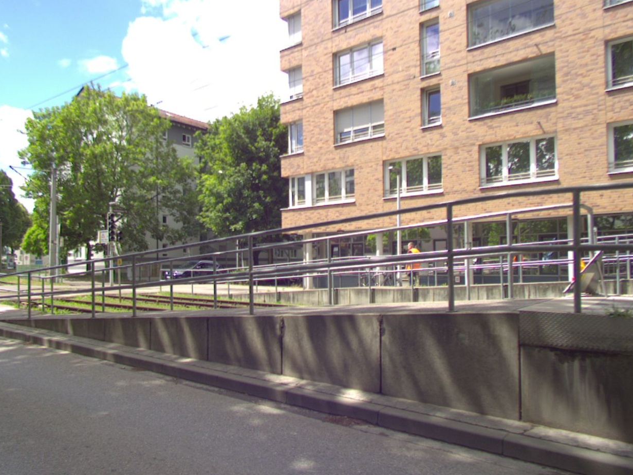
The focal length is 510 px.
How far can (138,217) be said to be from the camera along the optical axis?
127ft

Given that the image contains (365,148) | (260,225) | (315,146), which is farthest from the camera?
(260,225)

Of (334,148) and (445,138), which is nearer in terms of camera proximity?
(445,138)

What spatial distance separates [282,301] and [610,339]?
1416cm

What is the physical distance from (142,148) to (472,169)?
26975mm

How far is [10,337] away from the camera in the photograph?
8.63 metres

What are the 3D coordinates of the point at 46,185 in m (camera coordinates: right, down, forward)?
(-19.58, -3.70, 35.61)

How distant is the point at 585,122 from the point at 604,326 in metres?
17.2

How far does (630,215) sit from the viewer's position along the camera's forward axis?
18.8 m

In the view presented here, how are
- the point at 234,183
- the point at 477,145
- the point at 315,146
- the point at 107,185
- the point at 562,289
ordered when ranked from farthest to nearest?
the point at 107,185, the point at 234,183, the point at 315,146, the point at 477,145, the point at 562,289

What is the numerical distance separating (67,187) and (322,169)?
19.3 m

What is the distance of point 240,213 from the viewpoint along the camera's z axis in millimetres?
29215

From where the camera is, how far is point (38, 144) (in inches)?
1328

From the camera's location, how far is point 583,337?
12.2 feet

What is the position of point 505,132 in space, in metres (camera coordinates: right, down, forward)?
(7.11, -3.87, 20.31)

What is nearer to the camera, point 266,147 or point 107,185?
point 266,147

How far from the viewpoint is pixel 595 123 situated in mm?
18563

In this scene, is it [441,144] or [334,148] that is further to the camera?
[334,148]

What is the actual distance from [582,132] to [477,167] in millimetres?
3666

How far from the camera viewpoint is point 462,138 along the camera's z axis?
21290 millimetres

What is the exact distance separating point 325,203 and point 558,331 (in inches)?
859

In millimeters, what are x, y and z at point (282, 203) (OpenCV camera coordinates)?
(-1998, -1910, 29850)

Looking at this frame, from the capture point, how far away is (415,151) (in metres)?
22.5
